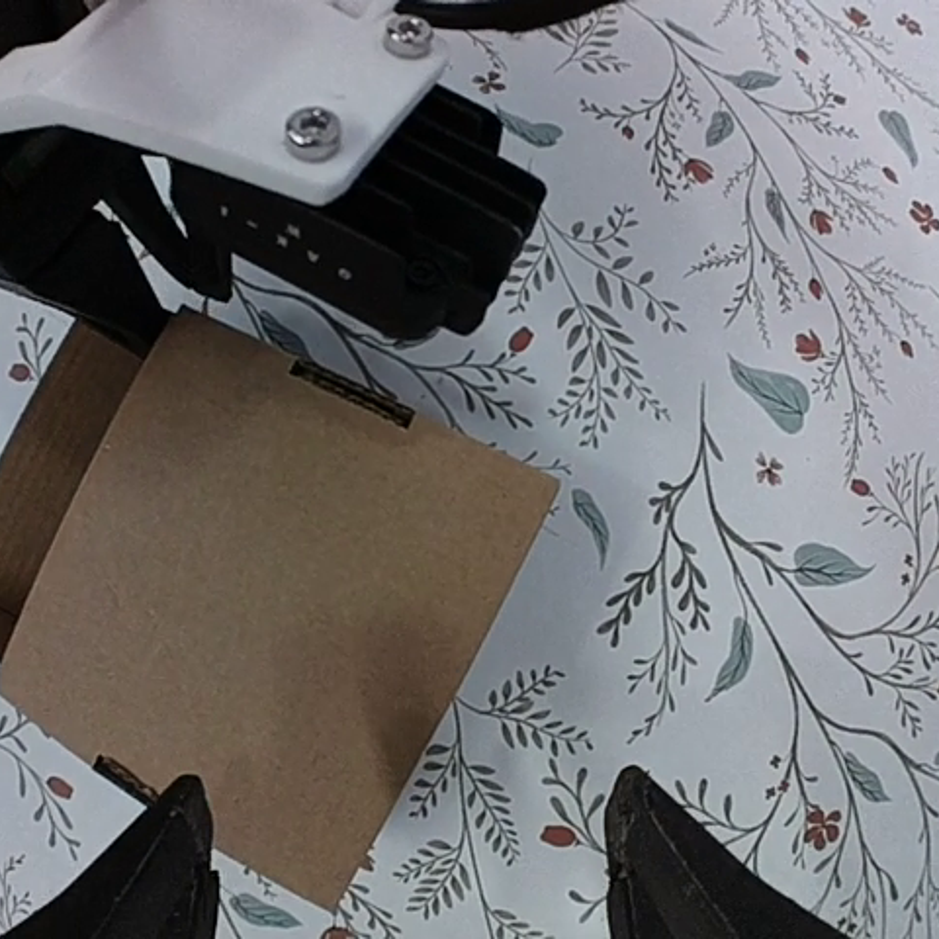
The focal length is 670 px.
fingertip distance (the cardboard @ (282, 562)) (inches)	2.5
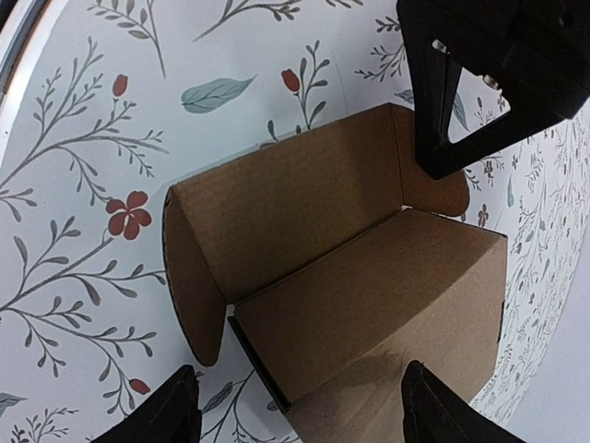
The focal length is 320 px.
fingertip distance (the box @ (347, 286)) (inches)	1.6
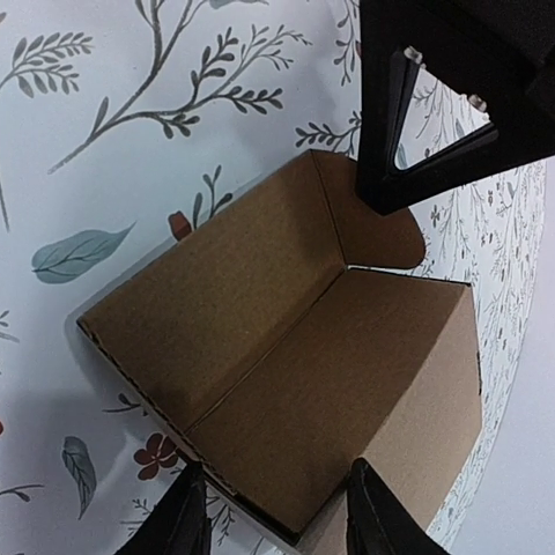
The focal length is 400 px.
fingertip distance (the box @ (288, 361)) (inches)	1.9
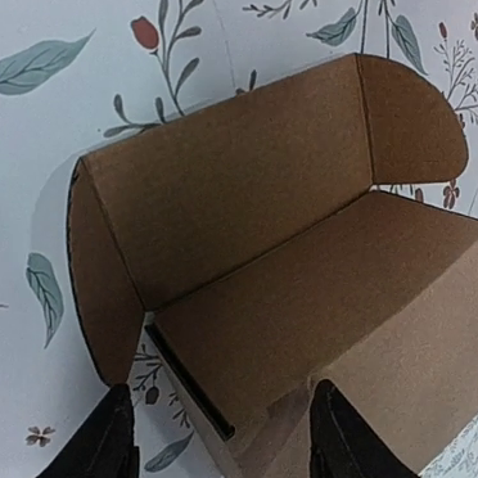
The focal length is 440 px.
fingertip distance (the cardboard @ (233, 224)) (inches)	2.5
